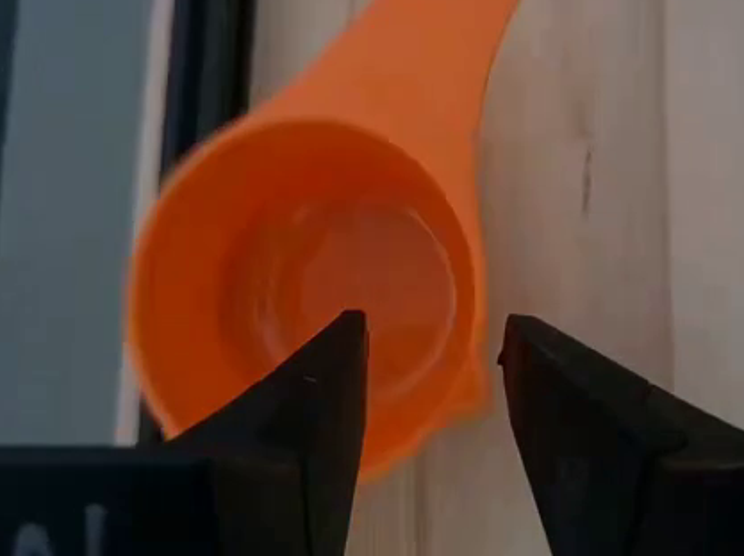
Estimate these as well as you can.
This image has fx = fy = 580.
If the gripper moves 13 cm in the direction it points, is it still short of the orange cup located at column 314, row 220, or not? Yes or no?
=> No
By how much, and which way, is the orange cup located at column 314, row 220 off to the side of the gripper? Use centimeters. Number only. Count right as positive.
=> -3.2
